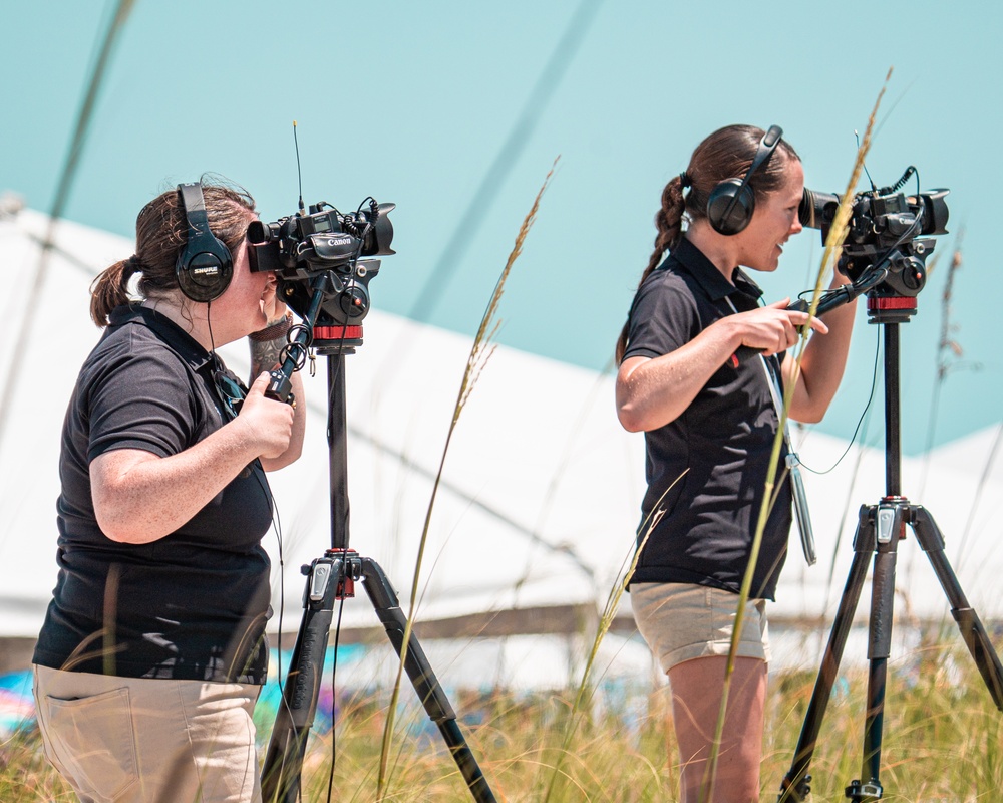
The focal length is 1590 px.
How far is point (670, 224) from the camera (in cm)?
349.5
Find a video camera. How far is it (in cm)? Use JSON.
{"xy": [883, 233], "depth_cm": 326.9}
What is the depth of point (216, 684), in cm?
279.1
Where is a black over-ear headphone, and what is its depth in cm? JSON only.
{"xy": [202, 252], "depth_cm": 289.9}
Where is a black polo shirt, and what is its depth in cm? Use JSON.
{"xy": [179, 569], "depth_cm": 280.4}
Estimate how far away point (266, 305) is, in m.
3.083
